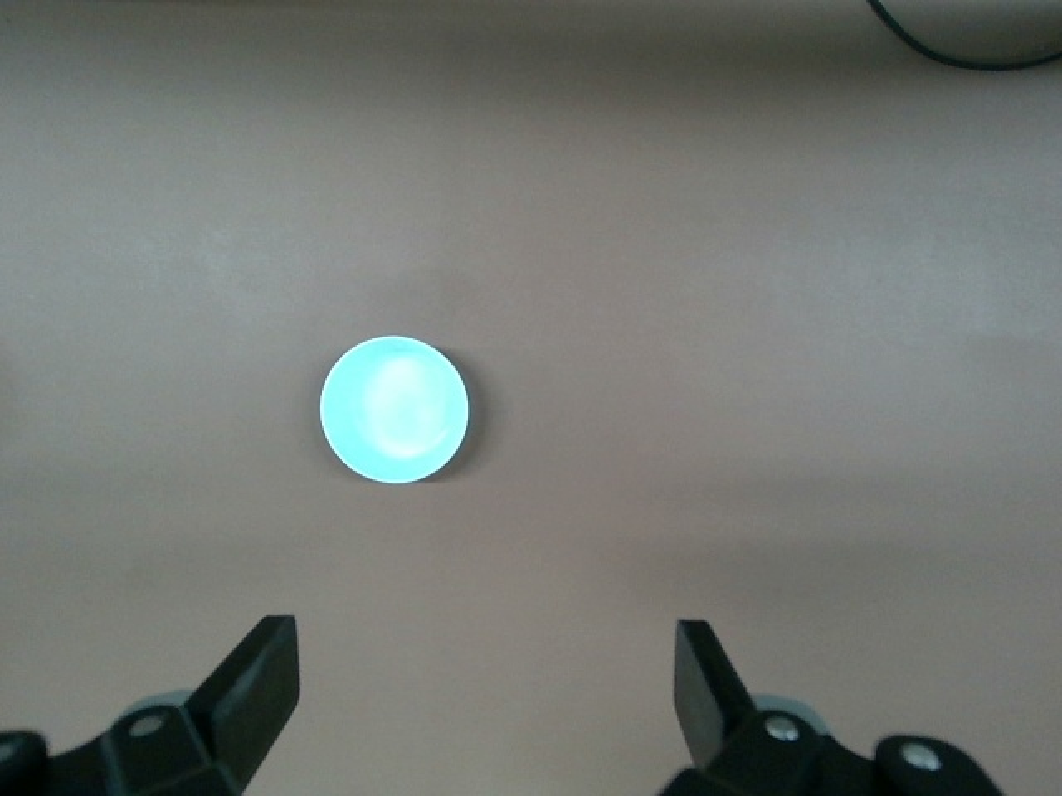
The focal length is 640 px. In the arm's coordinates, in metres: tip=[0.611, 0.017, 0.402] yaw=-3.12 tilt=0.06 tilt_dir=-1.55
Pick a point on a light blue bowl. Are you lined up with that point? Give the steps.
Light blue bowl: at (392, 397)
Going straight down, the gripper lands at: (518, 443)
Gap right in the image ≈ -0.107 m
Gap up in the image ≈ 0.043 m
Image right, in the arm's axes = (cos(yaw), sin(yaw)) = (cos(-3.12), sin(-3.12)) = (-1.000, -0.022)
Image up, in the arm's axes = (-sin(yaw), cos(yaw)) = (0.022, -1.000)
Move = gap right × image right + gap up × image up = -0.107 × (-1.000, -0.022) + 0.043 × (0.022, -1.000) = (0.108, -0.041) m
New position = tip + move = (0.611, 0.017) + (0.108, -0.041) = (0.719, -0.024) m
Distance to move = √(0.108² + (-0.041)²) = 0.116 m
Lined up (within 0.02 m)? 0.116 ≥ 0.02, so no
